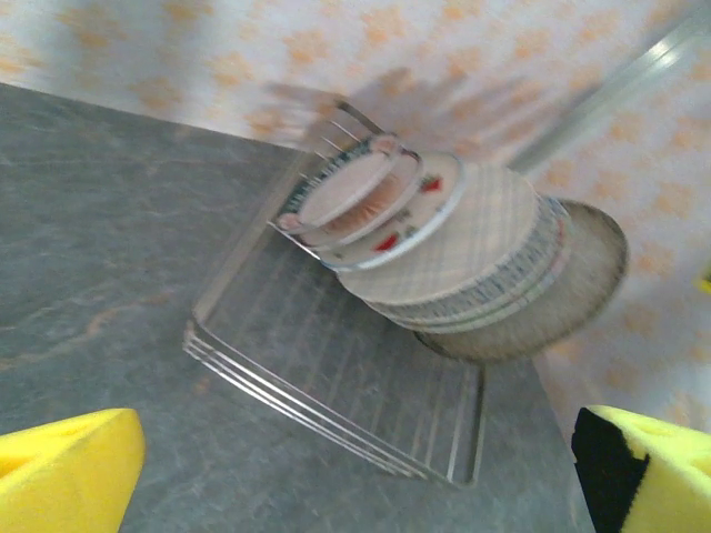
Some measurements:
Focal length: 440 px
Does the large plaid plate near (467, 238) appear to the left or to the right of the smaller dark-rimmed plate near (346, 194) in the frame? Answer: Right.
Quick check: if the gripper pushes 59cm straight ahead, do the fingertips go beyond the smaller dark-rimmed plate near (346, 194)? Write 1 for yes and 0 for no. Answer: 1
